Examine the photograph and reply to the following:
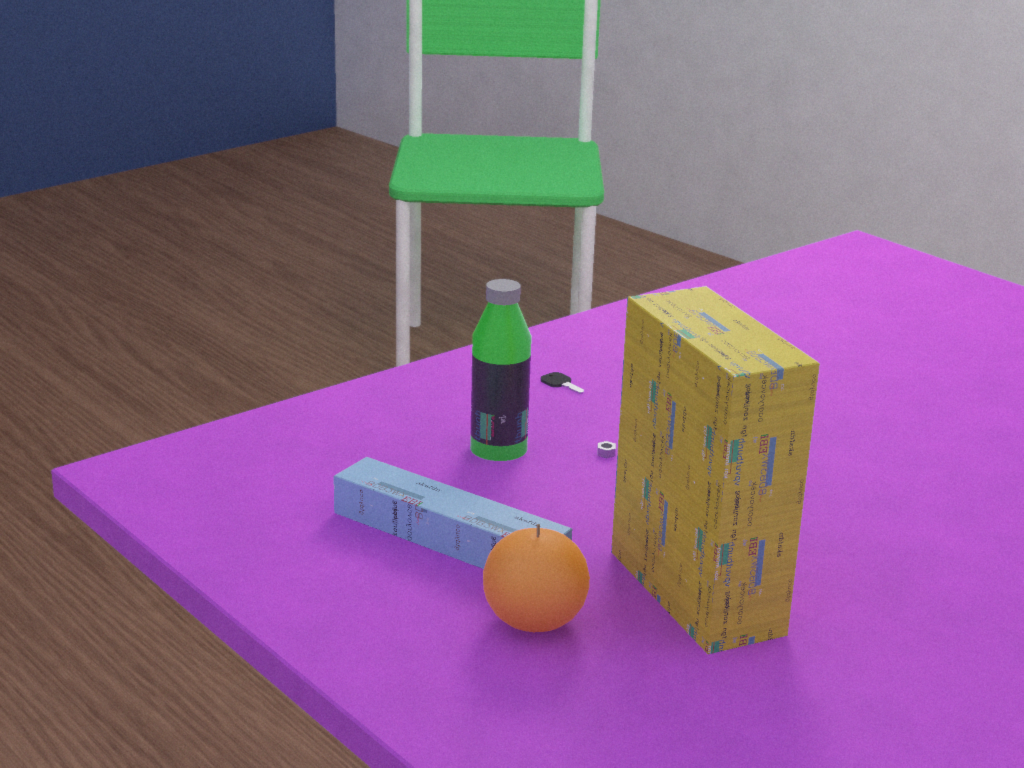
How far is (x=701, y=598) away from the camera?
116.5cm

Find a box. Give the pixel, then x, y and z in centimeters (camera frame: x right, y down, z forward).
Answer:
[429, 511], at (-6.6, 10.2, 128.2)

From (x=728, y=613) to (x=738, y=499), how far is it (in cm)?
9.4

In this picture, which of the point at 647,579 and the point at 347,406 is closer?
the point at 647,579

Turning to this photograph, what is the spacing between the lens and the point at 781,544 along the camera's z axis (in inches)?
45.49

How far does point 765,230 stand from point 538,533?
3092mm

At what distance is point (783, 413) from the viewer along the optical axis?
1107 mm

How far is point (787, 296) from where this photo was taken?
1.840 meters

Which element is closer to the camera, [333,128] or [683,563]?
[683,563]

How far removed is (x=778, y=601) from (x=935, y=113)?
2.758m

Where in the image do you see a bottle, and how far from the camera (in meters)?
(500,376), 1.408 meters

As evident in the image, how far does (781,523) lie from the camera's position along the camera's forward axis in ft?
3.764

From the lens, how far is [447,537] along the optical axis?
1.280m

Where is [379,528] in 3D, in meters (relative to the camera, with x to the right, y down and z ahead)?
(-0.109, 0.119, 1.321)

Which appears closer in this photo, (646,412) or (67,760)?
(646,412)

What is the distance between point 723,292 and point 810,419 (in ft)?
2.424

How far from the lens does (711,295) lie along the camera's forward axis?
1.214m

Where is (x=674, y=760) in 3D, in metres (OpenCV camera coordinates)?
(0.107, 0.249, 1.056)

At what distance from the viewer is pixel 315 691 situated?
44.08 inches
